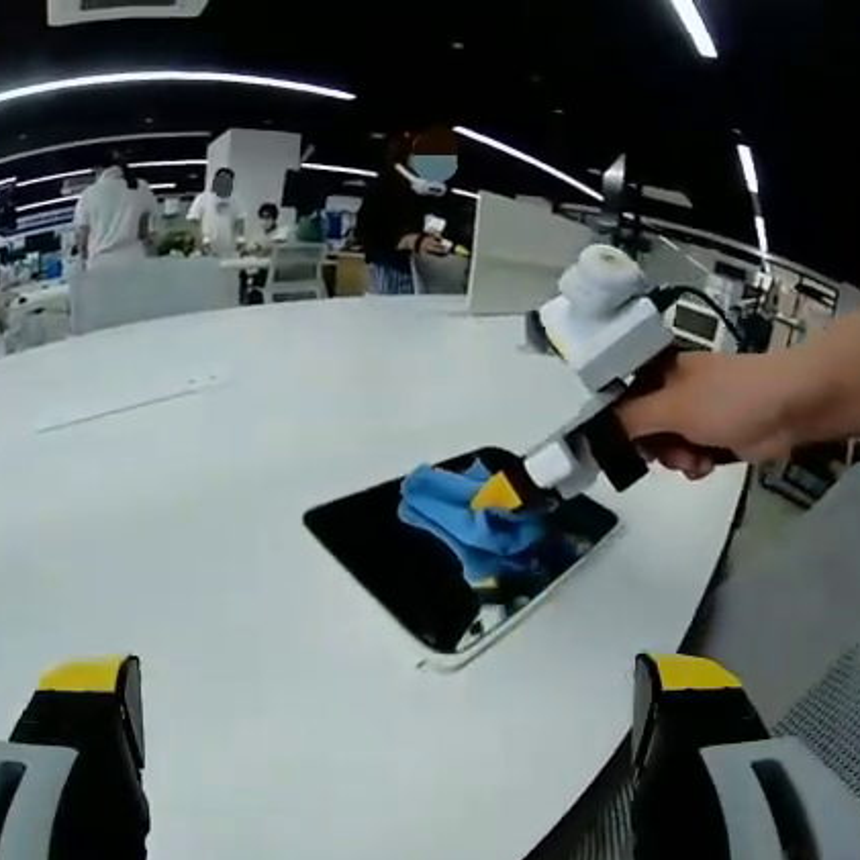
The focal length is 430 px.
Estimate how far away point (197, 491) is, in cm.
36.4
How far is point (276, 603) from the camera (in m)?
0.267
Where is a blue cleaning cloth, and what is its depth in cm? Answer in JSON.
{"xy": [495, 542], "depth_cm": 30.3}
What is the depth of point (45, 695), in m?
0.064
